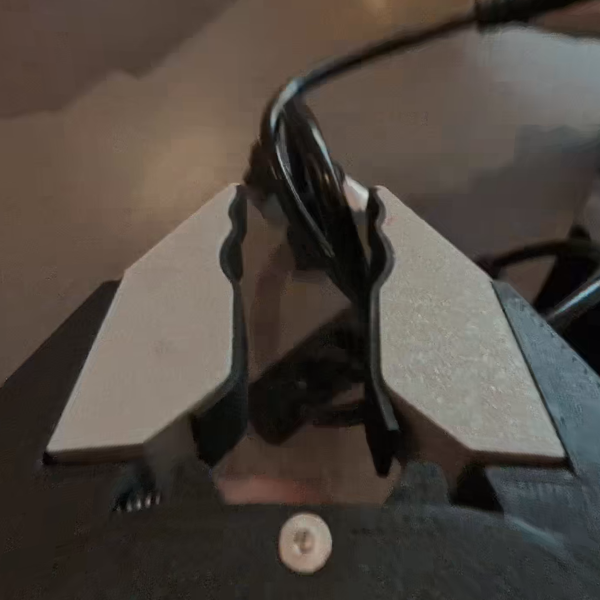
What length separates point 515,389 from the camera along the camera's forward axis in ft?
0.243

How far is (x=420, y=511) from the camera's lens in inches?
2.23

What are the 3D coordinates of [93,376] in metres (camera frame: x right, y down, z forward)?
(-0.034, 0.011, 0.077)

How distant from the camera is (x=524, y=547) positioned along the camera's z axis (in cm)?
5.4

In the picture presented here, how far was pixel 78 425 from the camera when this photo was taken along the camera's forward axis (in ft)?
0.231

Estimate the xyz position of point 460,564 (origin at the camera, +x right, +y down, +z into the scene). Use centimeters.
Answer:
(1.7, 2.7, 5.3)

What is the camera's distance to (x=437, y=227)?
338mm

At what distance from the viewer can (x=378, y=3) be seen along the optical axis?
1.183 feet

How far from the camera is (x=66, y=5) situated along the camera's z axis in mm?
305

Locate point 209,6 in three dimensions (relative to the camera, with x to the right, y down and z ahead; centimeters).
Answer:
(-7.2, -23.9, 32.8)

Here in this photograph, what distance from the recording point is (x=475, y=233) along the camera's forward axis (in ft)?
1.130

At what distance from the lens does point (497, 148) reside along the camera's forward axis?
0.361 metres
